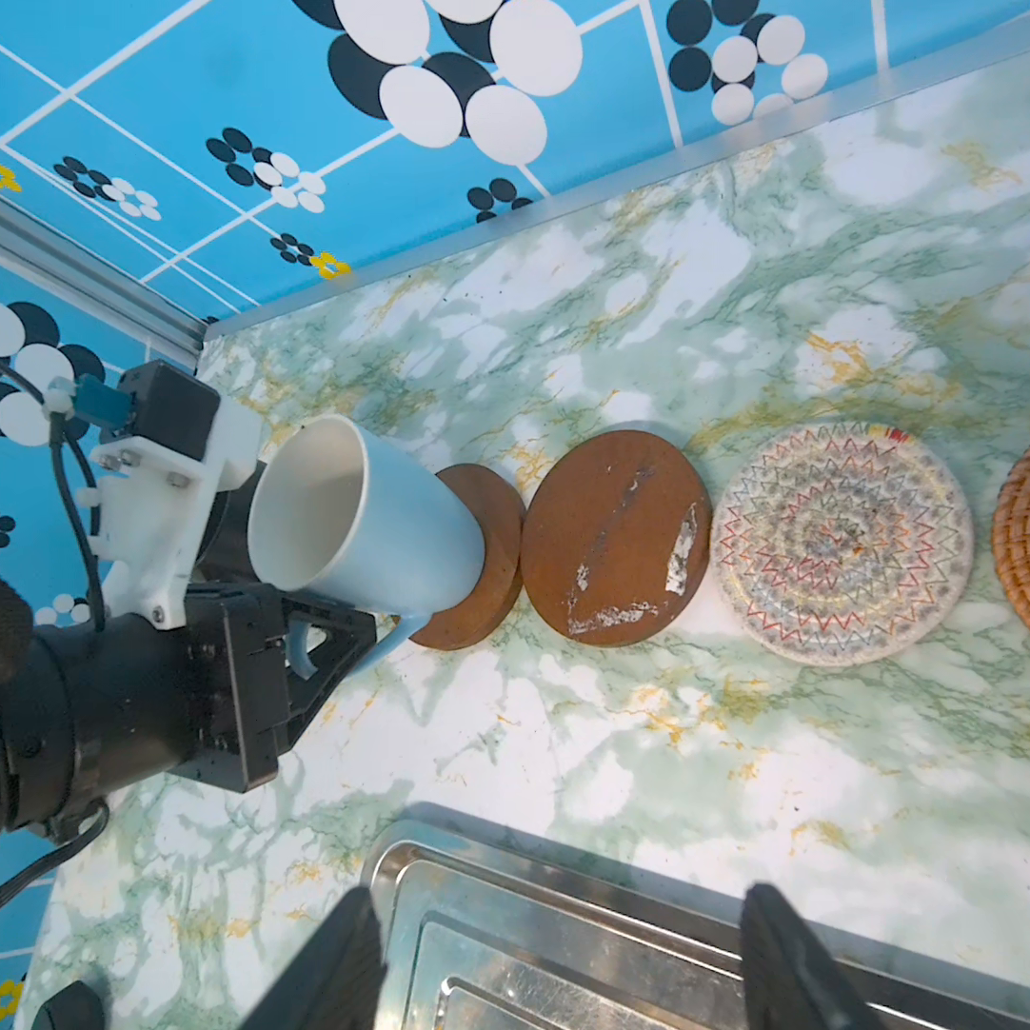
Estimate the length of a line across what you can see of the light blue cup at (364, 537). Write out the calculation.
Physical span ≈ 7.4 cm
Opposite edges: (334, 599), (407, 453)
Apparent span = √((407 - 334)² + (599 - 453)²) = 163 px
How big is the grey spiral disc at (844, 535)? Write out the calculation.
Physical span ≈ 10.1 cm
Opposite edges: (836, 424), (854, 664)
Apparent span = √((854 - 836)² + (664 - 424)²) = 241 px
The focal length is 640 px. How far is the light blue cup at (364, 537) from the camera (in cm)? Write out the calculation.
Depth = focal length × physical span / apparent span = 640 × 7.4 / 163 = 29.1 cm
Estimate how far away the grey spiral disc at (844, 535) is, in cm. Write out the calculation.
Depth = focal length × physical span / apparent span = 640 × 10.1 / 241 = 26.8 cm
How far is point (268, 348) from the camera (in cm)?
59.6
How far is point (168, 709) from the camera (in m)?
0.228
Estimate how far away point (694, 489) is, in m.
0.314
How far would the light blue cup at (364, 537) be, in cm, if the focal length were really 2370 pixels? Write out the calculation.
Depth = focal length × physical span / apparent span = 2370 × 7.4 / 163 = 107.6 cm
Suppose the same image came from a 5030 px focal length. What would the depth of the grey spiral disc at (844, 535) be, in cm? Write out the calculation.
Depth = focal length × physical span / apparent span = 5030 × 10.1 / 241 = 210.8 cm
